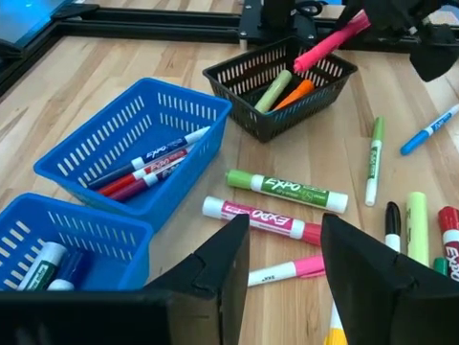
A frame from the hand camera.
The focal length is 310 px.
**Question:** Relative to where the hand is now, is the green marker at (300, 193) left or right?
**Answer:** Right.

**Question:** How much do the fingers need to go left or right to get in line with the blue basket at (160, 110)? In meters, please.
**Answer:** Left: 0.126 m.

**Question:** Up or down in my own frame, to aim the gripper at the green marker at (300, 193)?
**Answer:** Down.

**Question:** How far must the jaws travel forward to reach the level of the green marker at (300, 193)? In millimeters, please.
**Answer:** 177 mm.

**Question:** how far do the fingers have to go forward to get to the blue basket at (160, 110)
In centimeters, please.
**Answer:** 26.5 cm.

